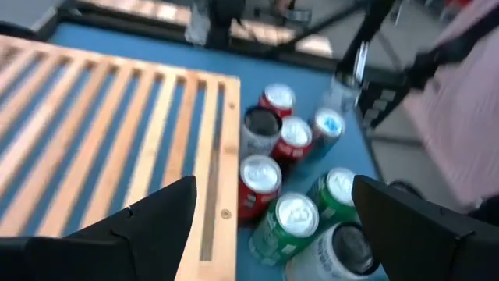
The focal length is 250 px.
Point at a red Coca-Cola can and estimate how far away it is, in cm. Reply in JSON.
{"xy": [277, 97], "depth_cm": 42.0}
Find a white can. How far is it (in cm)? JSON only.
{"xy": [262, 122], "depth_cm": 34.0}
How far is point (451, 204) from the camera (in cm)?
168.7
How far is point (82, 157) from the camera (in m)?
0.226
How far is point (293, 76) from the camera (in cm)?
67.0
